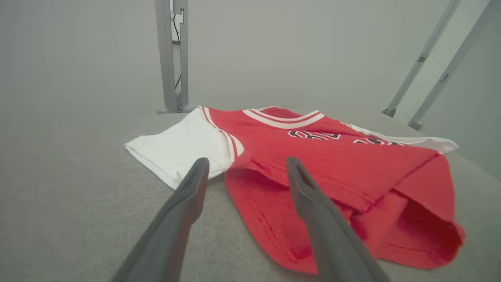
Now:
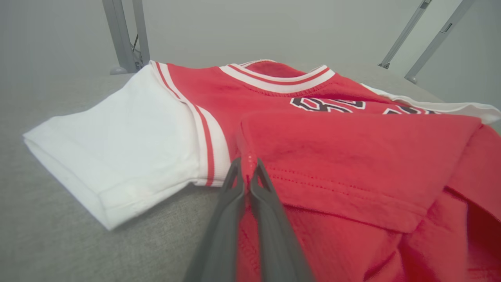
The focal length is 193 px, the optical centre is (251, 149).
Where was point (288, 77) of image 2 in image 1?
[289, 118]
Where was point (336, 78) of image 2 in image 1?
[324, 119]
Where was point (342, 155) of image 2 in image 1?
[316, 162]
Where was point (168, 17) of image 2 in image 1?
[205, 74]
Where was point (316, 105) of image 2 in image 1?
[305, 135]
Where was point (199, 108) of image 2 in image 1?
[230, 134]
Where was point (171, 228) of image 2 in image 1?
[211, 198]
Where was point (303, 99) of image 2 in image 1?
[297, 132]
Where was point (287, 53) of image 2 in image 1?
[298, 100]
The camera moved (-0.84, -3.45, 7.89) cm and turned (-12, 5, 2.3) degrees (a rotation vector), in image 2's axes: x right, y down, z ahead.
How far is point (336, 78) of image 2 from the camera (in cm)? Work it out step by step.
In image 1: (324, 119)
Lens distortion: small
Corrected for the turn = (324, 119) rotated by (12, -5, -2.3) degrees = (307, 74)
Disparity in x = 307 - 336 = -29 px
Pixels from centre = 307 - 251 = 56 px
Depth = (focal length * move right - pixels from centre * move ahead) / disparity = (193 * (-0.84) - 56 * 7.89) / (-29) = (-162.12 - 441.84) / (-29) = -603.96 / (-29) = 20.8 cm
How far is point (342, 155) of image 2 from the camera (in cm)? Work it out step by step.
In image 1: (316, 162)
Lens distortion: small
Corrected for the turn = (316, 162) rotated by (12, -5, -2.3) degrees = (298, 119)
Disparity in x = 298 - 342 = -44 px
Pixels from centre = 298 - 251 = 47 px
Depth = (focal length * move right - pixels from centre * move ahead) / disparity = (193 * (-0.84) - 47 * 7.89) / (-44) = (-162.12 - 370.83) / (-44) = -532.95 / (-44) = 12.1 cm
